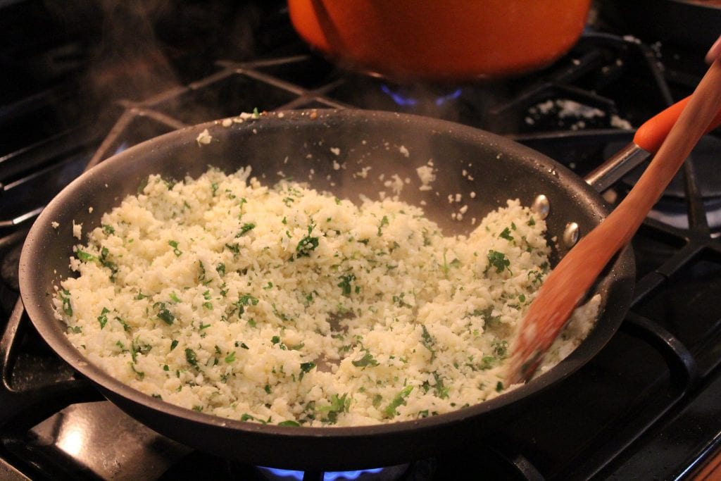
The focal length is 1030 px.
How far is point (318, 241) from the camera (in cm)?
58.1
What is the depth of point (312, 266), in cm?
58.5
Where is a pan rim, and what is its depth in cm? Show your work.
Pixel: (274, 429)
Opposite edges: (20, 282), (634, 269)
Size in the image = sqrt((634 - 20)^2 + (282 - 269)^2) = 614 px
Physical size ≈ 26.8 cm
Distance = focal length * physical size / size in the image = 1030 * 26.8 / 614 = 45.0 cm
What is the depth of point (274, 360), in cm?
50.8
